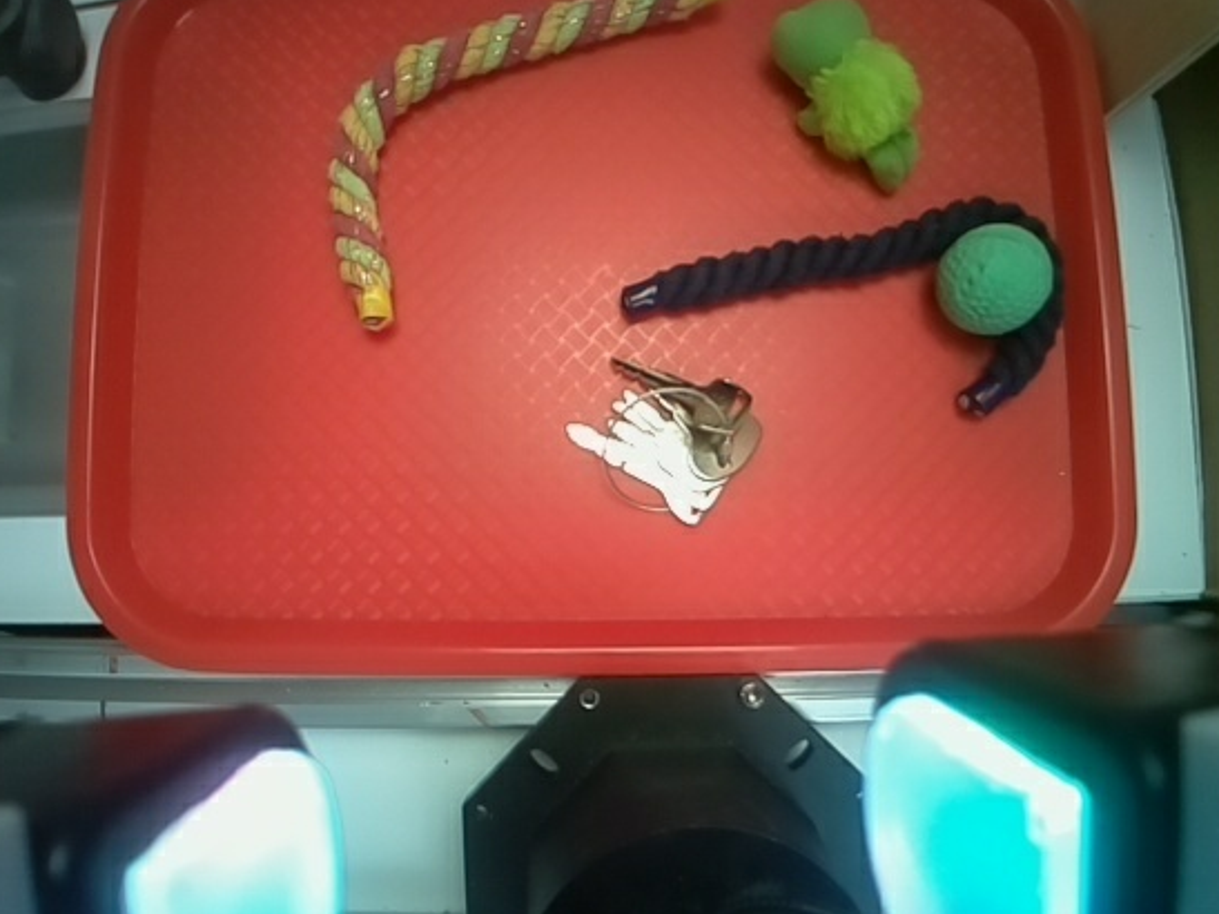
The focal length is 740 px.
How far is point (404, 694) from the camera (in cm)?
27.6
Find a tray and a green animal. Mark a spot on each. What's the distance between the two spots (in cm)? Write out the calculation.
Tray: at (602, 643), depth ~ 26.6 cm
Green animal: at (850, 85), depth ~ 25.8 cm
Offset in the image plane ~ 22.0 cm
Depth offset = 26.6 - 25.8 = 0.8 cm
Total distance = sqrt(offset in the image plane**2 + depth offset**2) = sqrt(22.0**2 + 0.8**2) = 22.0 cm
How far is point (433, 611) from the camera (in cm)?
27.5
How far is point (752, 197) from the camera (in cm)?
28.7
